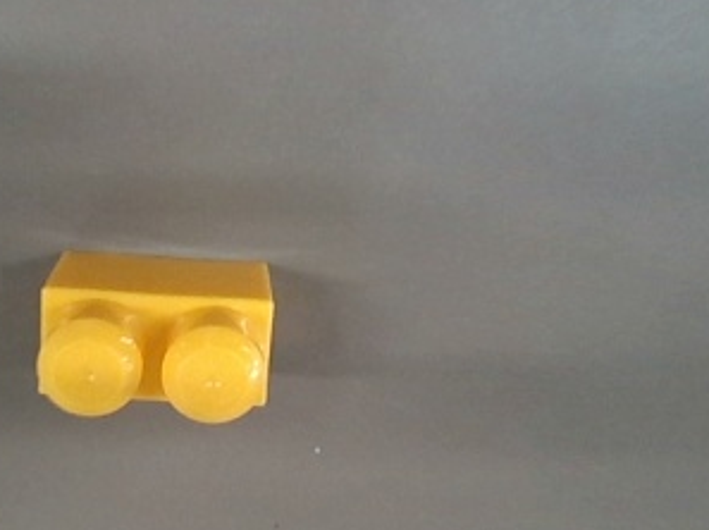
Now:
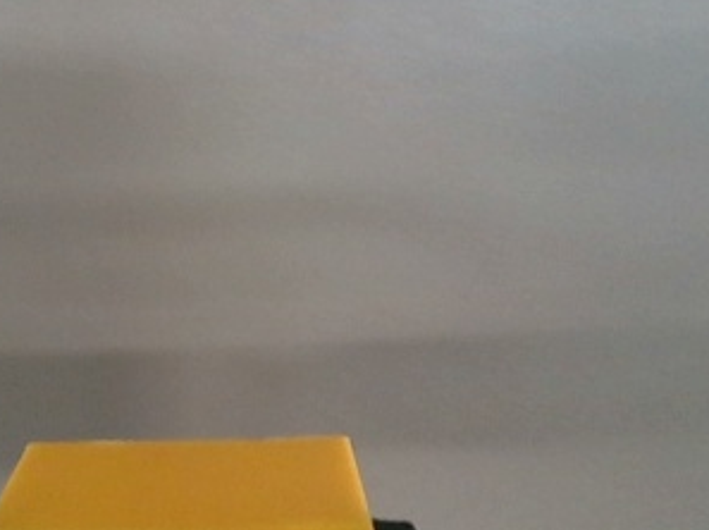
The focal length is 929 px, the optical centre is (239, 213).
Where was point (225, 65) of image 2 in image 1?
[501, 64]
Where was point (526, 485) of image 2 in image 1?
out of view
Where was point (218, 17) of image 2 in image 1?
[499, 22]
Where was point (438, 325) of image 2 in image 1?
[660, 310]
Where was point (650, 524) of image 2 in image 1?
out of view
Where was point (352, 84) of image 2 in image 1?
[609, 88]
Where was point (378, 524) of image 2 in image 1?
on the gripper
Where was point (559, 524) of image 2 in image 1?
out of view
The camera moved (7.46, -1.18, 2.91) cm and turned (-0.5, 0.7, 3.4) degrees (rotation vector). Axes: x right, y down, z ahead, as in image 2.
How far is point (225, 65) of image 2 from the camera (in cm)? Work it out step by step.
In image 1: (501, 64)
Lens distortion: small
Without the rotation = (501, 64) rotated by (0.5, -0.7, -3.4) degrees = (480, 41)
Disparity in x = 480 − 225 = 255 px
Pixels from centre = 480 − 239 = 241 px
Depth = (focal length × move right − pixels from centre × move ahead) ÷ disparity = (929 × 7.46 − 241 × 2.91) ÷ 255 = (6930.34 − 701.31) ÷ 255 = 6229.03 ÷ 255 = 24.4 cm
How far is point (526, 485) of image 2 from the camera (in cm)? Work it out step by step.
In image 1: out of view, so can't triangulate
Depth by eye ≈ 27.7 cm
